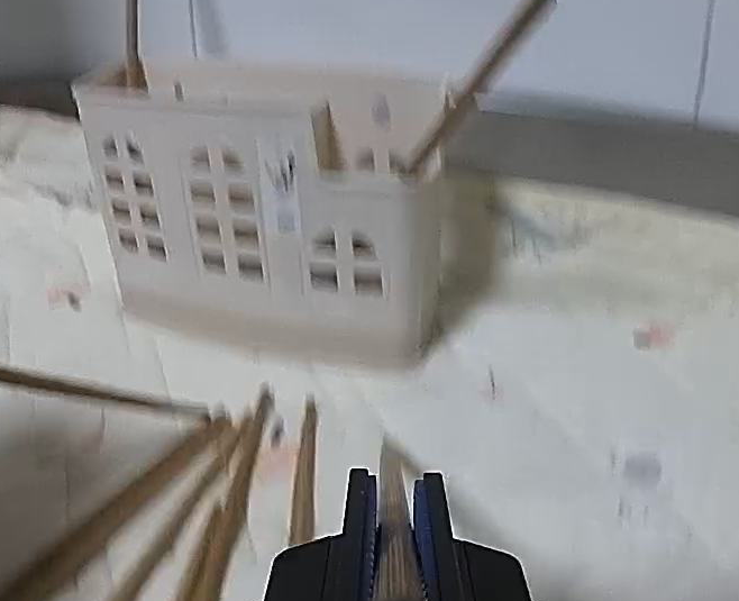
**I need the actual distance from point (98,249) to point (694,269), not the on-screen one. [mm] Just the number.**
398

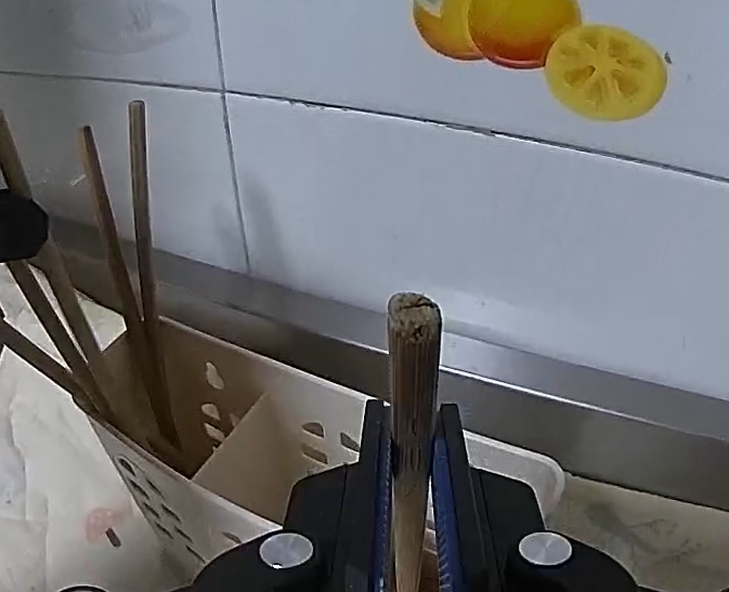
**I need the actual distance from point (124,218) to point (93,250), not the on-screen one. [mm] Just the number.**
29

